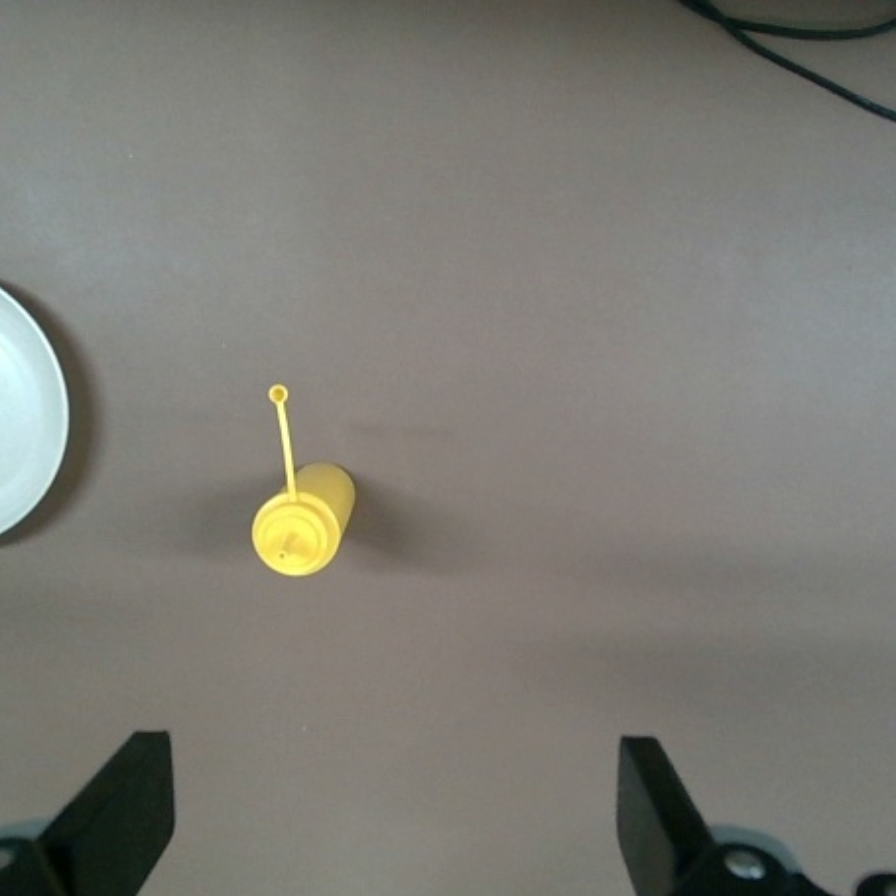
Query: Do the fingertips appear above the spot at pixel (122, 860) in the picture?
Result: Yes.
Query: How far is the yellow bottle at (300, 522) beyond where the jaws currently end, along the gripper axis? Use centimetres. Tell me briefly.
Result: Approx. 24.5 centimetres.
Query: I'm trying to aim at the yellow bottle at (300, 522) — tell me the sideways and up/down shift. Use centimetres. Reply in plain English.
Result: Needs 6.8 centimetres left and 0.7 centimetres up to point at the yellow bottle at (300, 522).
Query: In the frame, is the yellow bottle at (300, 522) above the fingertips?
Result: Yes.
